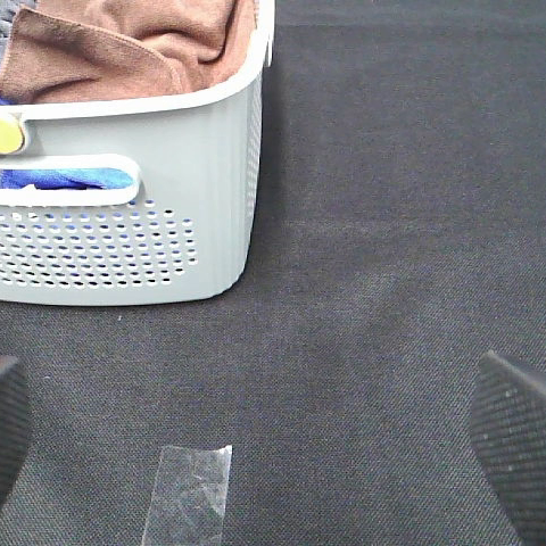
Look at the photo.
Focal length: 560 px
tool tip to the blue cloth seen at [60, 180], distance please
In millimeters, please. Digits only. 324
